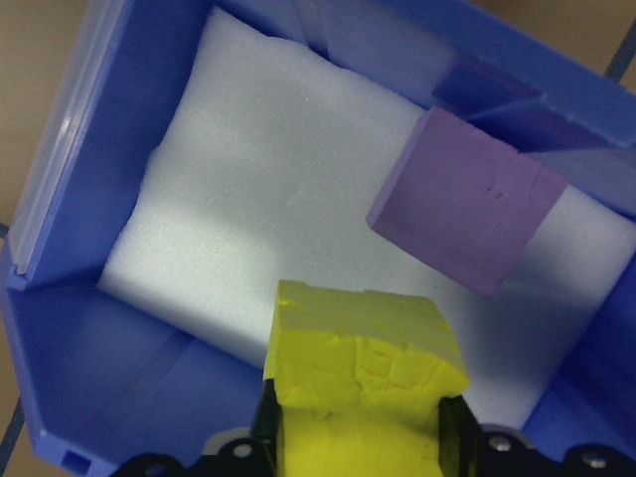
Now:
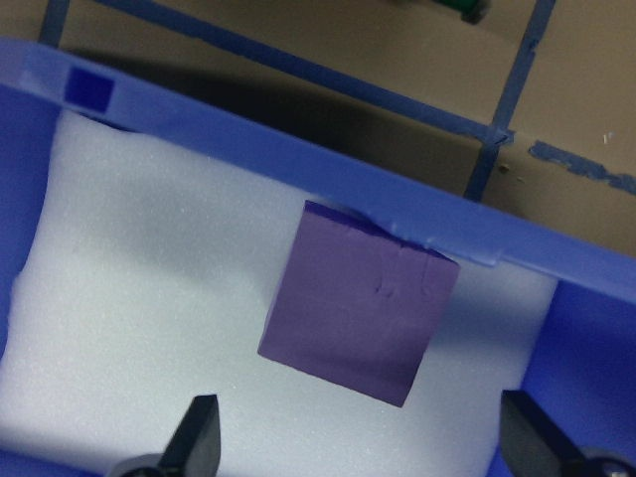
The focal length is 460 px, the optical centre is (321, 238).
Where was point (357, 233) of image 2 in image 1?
[480, 133]
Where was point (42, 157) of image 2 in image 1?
[192, 46]
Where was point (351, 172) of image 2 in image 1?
[513, 45]
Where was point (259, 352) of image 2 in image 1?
[372, 226]
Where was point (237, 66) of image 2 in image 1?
out of view
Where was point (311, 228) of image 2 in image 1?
[438, 122]
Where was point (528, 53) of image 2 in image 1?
out of view
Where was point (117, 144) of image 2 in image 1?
[259, 43]
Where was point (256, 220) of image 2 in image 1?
[369, 131]
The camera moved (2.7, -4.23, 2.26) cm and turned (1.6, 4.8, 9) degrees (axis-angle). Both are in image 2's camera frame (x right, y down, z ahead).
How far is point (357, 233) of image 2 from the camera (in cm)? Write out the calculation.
In image 1: (480, 133)
Lens distortion: small
Corrected for the turn = (480, 133) rotated by (-1.6, -4.8, -9) degrees = (421, 129)
Shift in y = 129 - 233 = -104 px
Pixels from centre = 129 - 238 = -109 px
Depth = (focal length * move down - pixels from centre * move ahead) / shift = (460 * (-4.23) - (-109) * 2.26) / (-104) = (-1945.8 - (-246.34)) / (-104) = -1699.46 / (-104) = 16.3 cm
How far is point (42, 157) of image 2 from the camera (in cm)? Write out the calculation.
In image 1: (192, 46)
Lens distortion: small
Corrected for the turn = (192, 46) rotated by (-1.6, -4.8, -9) degrees = (123, 81)
Shift in x = 123 - 42 = 81 px
Pixels from centre = 123 - 321 = -198 px
Depth = (focal length * move right - pixels from centre * move ahead) / shift = (460 * 2.7 - (-198) * 2.26) / 81 = (1242 - (-447.48)) / 81 = 1689.48 / 81 = 20.9 cm
